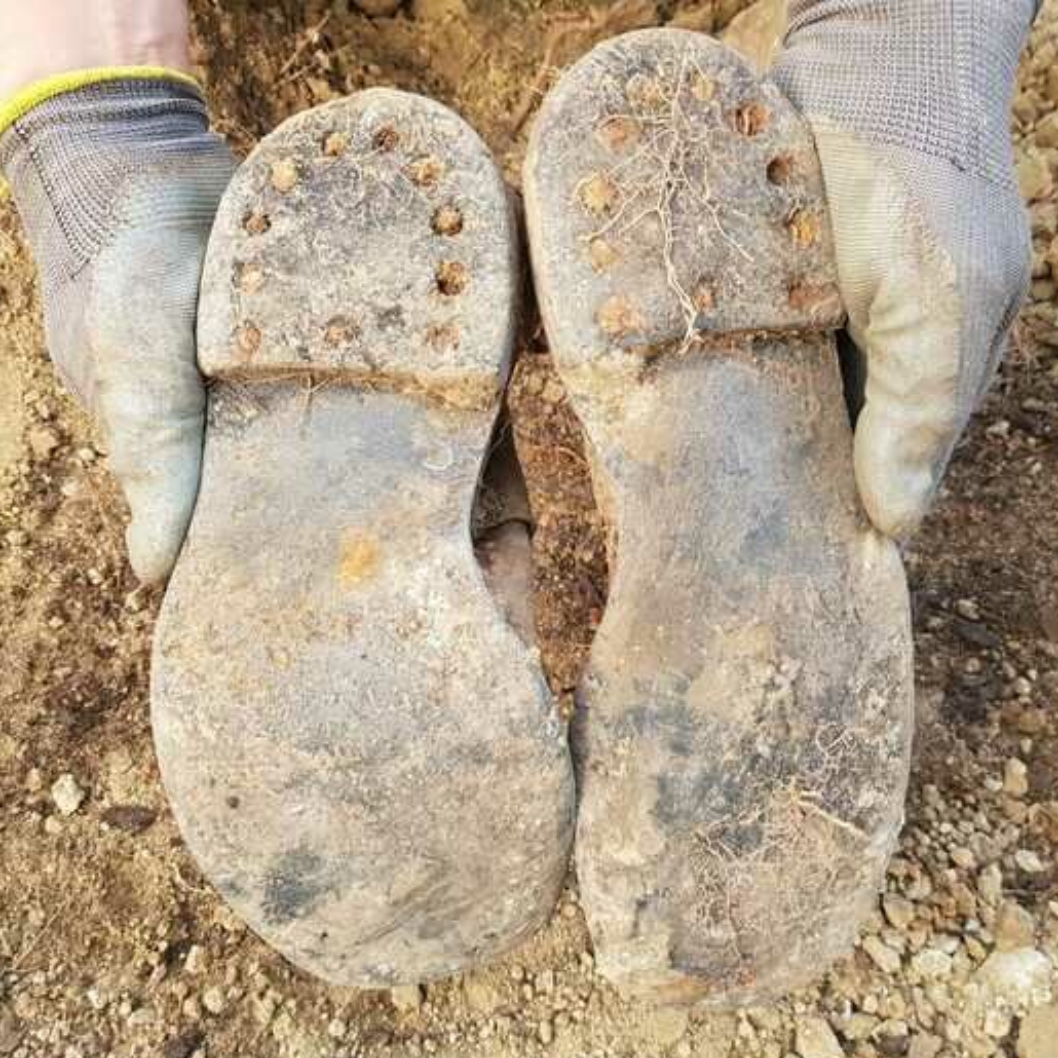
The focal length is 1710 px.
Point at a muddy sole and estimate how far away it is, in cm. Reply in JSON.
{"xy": [713, 533], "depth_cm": 50.4}
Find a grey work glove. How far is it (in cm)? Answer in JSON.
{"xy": [124, 276], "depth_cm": 52.0}
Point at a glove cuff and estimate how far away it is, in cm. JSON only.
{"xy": [66, 87], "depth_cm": 54.5}
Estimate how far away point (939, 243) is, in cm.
50.6
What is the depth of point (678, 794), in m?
0.494
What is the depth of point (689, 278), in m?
0.506
